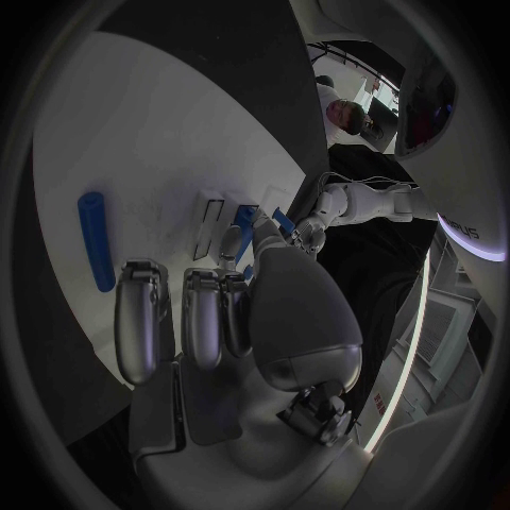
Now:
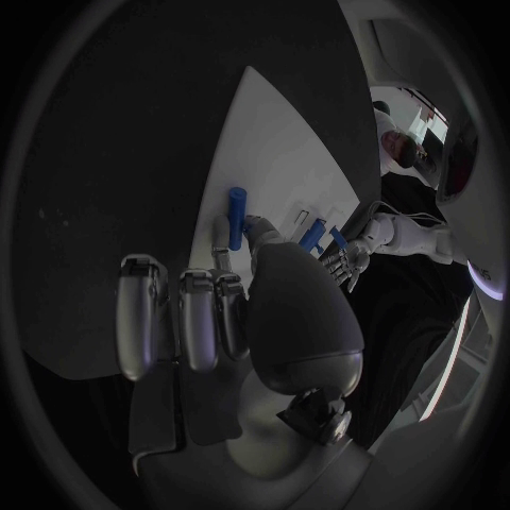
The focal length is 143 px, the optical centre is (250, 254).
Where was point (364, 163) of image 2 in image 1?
[305, 126]
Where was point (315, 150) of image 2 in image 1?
[212, 104]
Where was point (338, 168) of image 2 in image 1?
[264, 131]
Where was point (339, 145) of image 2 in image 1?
[259, 96]
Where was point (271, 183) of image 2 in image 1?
[140, 174]
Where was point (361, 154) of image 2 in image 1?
[298, 114]
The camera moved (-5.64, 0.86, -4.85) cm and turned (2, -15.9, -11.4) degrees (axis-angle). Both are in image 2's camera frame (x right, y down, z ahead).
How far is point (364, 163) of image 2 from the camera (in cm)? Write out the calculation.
In image 1: (305, 126)
Lens distortion: too large to triangulate
Depth: about 20.4 cm
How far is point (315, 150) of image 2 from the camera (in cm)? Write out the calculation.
In image 1: (212, 104)
Lens distortion: too large to triangulate
Depth: about 12.8 cm
